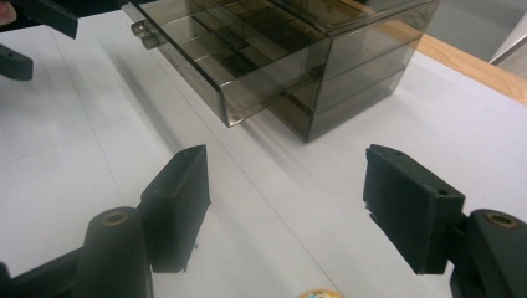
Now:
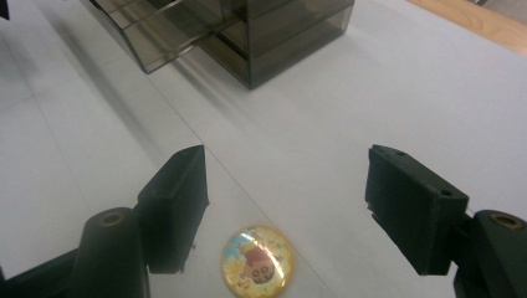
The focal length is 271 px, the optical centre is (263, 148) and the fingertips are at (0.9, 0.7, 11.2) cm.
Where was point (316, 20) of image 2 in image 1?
[372, 82]
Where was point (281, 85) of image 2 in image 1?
[333, 139]
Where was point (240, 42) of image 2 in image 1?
[307, 101]
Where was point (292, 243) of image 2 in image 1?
out of view
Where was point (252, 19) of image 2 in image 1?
[325, 80]
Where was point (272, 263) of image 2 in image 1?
out of view
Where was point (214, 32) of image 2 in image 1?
[286, 94]
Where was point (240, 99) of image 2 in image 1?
[295, 152]
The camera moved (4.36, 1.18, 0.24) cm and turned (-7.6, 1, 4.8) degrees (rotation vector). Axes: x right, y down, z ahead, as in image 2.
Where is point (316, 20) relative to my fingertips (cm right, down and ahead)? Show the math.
Match in image 1: (372, 82)
Lens distortion: small
Without the rotation = (372, 82) rotated by (7.6, -1, -4.8) degrees = (364, 34)
Disparity in x = 364 − 316 = 48 px
Pixels from centre = 364 − 263 = 101 px
Depth = (focal length × move right − pixels from centre × move ahead) / disparity = (271 × 4.36 − 101 × 0.24) / 48 = (1181.56 − 24.24) / 48 = 1157.32 / 48 = 24.1 cm
Right of the camera = (x − centre x) × depth / focal length = (316 − 263) × 24.1 / 271 = 4.7 cm
Down from the camera = (y − centre y) × depth / focal length = (20 − 148) × 24.1 / 271 = -11.4 cm
From the fingertips = (right, down, depth) − fingertips = (4.7, -11.4, 24.1) − (0.9, 0.7, 11.2) = (3.8, -12.1, 12.9) cm
Would closing now pinch that exact spot? no
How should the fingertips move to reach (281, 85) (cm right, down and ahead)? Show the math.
Match in image 1: (333, 139)
Lens distortion: small
Without the rotation = (333, 139) rotated by (7.6, -1, -4.8) degrees = (326, 97)
Disparity in x = 326 − 281 = 45 px
Pixels from centre = 326 − 263 = 63 px
Depth = (focal length × move right − pixels from centre × move ahead) / disparity = (271 × 4.36 − 63 × 0.24) / 45 = (1181.56 − 15.12) / 45 = 1166.44 / 45 = 25.9 cm
Right of the camera = (x − centre x) × depth / focal length = (281 − 263) × 25.9 / 271 = 1.7 cm
Down from the camera = (y − centre y) × depth / focal length = (85 − 148) × 25.9 / 271 = -6.0 cm
From the fingertips = (right, down, depth) − fingertips = (1.7, -6.0, 25.9) − (0.9, 0.7, 11.2) = (0.8, -6.7, 14.7) cm
Would closing now pinch that exact spot? no
